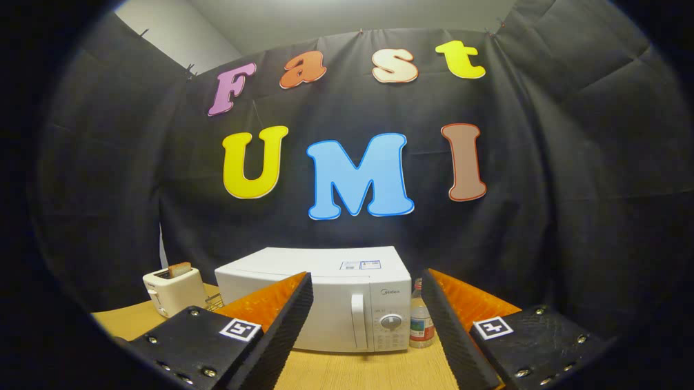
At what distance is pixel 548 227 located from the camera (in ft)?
1.748

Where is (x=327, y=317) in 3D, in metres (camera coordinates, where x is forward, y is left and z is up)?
(0.364, 0.043, -0.264)

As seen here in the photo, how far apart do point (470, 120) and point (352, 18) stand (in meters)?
2.264

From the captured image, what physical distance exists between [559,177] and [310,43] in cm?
131.9

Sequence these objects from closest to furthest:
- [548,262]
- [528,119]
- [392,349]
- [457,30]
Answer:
[392,349], [548,262], [528,119], [457,30]

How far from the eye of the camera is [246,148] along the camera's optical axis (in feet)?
2.829

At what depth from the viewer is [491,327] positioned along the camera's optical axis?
0.063 metres

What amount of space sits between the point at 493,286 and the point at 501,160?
20.71 inches

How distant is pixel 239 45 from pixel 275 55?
2377 millimetres

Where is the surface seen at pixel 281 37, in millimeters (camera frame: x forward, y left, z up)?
(2143, 931, 2304)

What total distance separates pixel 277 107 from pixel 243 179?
1.226ft

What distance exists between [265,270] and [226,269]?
0.296 ft

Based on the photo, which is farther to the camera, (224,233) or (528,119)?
(224,233)

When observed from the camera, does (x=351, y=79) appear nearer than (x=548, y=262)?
No

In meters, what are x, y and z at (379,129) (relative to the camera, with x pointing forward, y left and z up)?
(0.757, -0.112, 0.262)

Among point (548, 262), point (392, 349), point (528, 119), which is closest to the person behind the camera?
point (392, 349)

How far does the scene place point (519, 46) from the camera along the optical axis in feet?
1.828

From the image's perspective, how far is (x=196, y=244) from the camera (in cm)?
84.9

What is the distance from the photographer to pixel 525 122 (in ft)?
1.989

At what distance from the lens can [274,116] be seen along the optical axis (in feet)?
2.847

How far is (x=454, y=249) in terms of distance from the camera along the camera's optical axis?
66.8 cm

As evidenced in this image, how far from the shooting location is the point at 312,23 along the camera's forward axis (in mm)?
1892

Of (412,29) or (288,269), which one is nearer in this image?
(288,269)
